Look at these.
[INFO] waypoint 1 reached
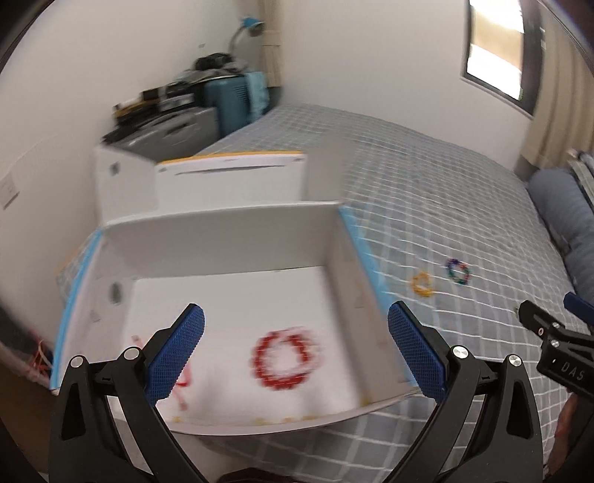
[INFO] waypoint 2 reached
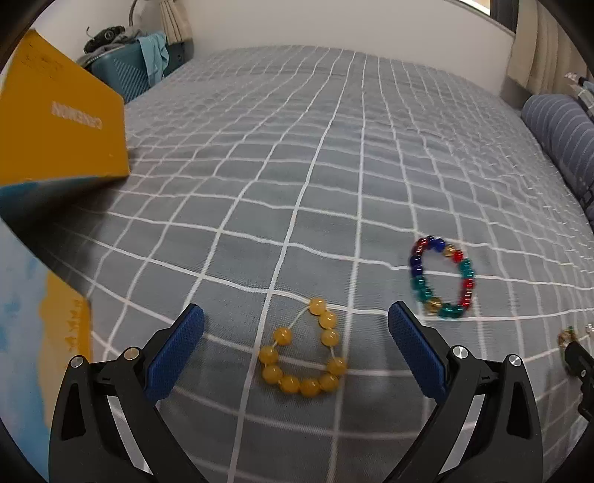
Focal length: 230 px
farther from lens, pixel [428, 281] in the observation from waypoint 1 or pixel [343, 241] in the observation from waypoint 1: Pixel [428, 281] in the observation from waypoint 1.
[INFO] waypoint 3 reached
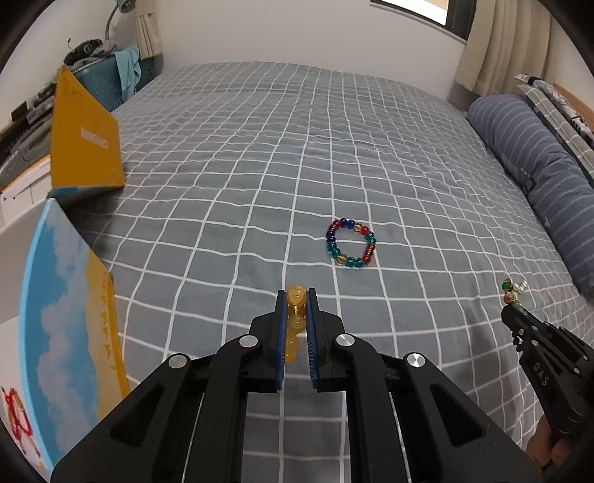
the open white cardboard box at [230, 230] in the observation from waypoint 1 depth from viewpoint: 28.1cm.
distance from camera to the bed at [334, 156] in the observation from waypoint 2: 23.5cm.
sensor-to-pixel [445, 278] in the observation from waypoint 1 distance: 35.4cm.
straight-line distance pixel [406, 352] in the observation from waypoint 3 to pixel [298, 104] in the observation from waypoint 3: 63.5cm.
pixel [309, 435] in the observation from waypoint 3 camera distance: 13.0cm.
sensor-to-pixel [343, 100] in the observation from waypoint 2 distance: 38.1cm.
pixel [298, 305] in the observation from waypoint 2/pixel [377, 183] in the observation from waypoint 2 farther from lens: Pixel [377, 183] in the observation from waypoint 2.
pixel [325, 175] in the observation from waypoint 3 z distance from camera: 33.6cm.
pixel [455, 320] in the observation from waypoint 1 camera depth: 29.1cm.
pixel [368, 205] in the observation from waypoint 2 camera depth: 18.5cm.
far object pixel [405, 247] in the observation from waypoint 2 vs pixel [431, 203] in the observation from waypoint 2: Pixel [431, 203] in the observation from waypoint 2.
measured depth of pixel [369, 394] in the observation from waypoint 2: 9.7cm.
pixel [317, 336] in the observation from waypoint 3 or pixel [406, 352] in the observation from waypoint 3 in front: Pixel [317, 336] in the observation from waypoint 3.
